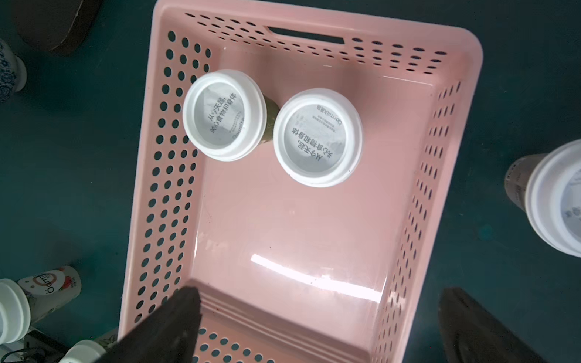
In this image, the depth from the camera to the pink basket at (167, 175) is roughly 257 mm.
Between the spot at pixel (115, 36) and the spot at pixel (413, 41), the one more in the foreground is the spot at pixel (413, 41).
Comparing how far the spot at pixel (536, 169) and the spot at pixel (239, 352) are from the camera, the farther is the spot at pixel (239, 352).
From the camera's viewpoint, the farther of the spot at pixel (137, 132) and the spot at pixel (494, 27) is the spot at pixel (137, 132).
